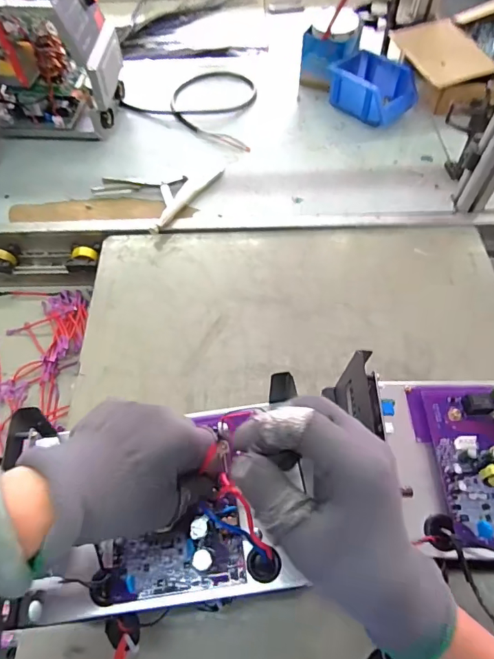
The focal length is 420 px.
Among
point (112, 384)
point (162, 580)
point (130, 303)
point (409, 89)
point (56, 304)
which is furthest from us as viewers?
point (409, 89)

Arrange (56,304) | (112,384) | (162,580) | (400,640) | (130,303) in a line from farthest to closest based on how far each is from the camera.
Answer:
(56,304) → (130,303) → (112,384) → (162,580) → (400,640)

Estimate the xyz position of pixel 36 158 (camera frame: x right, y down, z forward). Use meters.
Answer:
(-0.403, -0.327, 0.793)

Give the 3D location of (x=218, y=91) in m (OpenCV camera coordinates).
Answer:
(-0.061, -0.501, 0.892)

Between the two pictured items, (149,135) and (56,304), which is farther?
(149,135)

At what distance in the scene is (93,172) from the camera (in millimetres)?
771

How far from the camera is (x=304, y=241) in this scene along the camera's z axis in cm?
67.5

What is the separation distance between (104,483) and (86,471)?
12 mm

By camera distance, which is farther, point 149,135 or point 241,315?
point 149,135

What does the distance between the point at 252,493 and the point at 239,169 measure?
25.80 inches

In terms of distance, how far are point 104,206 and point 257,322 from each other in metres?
0.350

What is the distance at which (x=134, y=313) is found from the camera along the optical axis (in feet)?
1.987

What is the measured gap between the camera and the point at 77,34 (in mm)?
671

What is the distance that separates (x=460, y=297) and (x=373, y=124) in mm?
401

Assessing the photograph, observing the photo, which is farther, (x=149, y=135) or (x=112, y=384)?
(x=149, y=135)

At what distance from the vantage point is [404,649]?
8.88 inches

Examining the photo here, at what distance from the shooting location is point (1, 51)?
0.692 metres

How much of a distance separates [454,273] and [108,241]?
541mm

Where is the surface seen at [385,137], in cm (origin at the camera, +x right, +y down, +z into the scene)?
(25.6, -35.7, 80.4)

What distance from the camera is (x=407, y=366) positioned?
22.51 inches

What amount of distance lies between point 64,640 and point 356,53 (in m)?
1.015

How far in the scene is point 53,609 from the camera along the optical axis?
1.037 feet

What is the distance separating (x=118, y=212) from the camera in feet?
2.329
